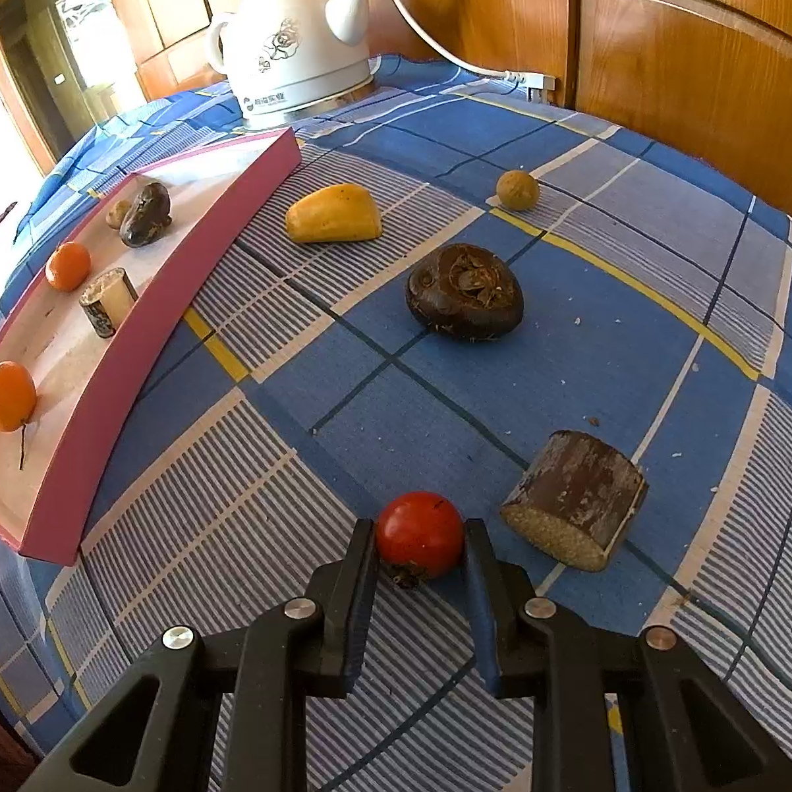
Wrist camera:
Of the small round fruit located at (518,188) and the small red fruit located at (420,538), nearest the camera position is the small red fruit.
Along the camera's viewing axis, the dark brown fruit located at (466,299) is 14 centimeters out.
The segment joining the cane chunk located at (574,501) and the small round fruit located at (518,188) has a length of 17 centimeters.
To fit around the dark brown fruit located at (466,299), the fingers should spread 5 centimeters.
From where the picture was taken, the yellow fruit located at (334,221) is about 17 centimeters away.
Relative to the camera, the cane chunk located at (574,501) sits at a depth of 9 centimeters.
